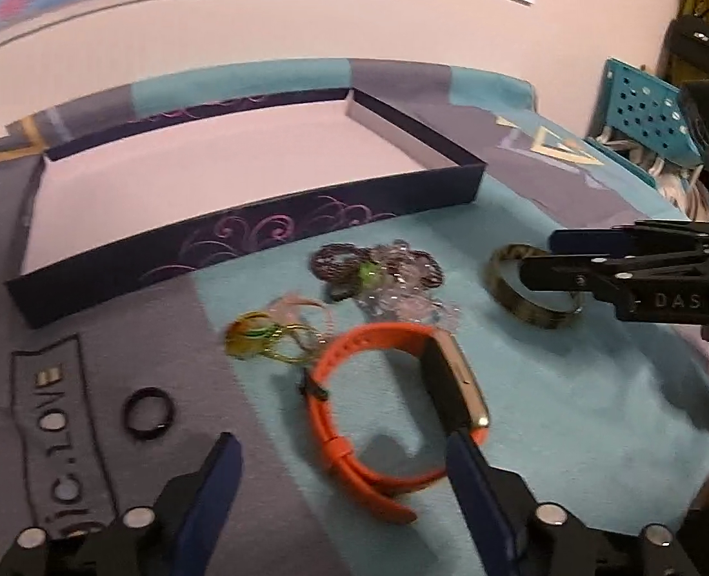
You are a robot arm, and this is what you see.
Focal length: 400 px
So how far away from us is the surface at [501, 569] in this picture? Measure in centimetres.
6.1 centimetres
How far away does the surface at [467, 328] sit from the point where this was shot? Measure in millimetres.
186 millimetres
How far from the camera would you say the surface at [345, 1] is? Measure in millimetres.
392 millimetres
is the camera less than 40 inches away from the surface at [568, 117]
yes
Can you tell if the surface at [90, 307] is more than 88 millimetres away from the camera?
yes
